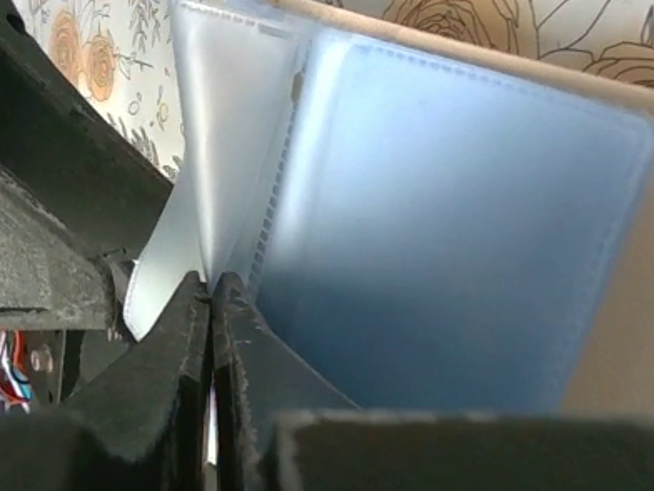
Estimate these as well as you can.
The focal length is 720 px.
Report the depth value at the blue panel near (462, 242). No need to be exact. Roughly 11cm
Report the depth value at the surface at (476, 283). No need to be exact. Roughly 11cm
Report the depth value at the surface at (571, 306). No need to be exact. Roughly 10cm
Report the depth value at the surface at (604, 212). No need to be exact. Roughly 10cm
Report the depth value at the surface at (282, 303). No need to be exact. Roughly 13cm
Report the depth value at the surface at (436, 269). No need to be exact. Roughly 11cm
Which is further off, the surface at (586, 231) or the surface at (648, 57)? The surface at (648, 57)
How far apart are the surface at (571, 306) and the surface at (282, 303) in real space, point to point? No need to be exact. Roughly 5cm
